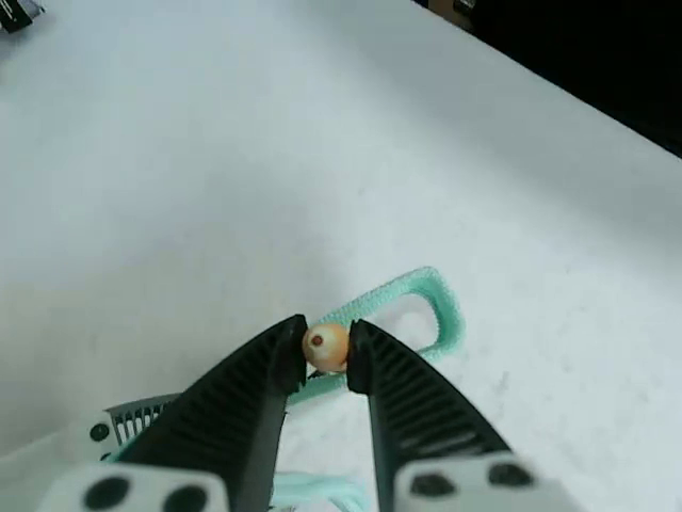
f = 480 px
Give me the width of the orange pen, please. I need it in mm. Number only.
12
